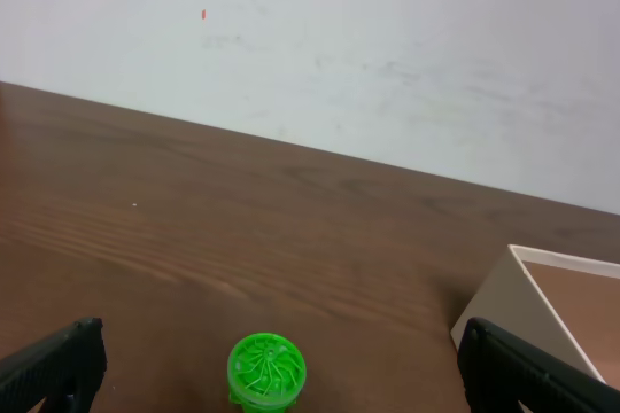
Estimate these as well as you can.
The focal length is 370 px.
How far should you strafe to line up with the green round toy? Reply in plain English.
Approximately 0.7 cm left.
Along the approach direction, how far is the green round toy past the fingertips? Reply in plain English.
Around 10.5 cm forward.
Q: Based on the wrist camera image, which vertical direction must the end effector shift to point directly at the green round toy? Reply in plain English.
Shift down.
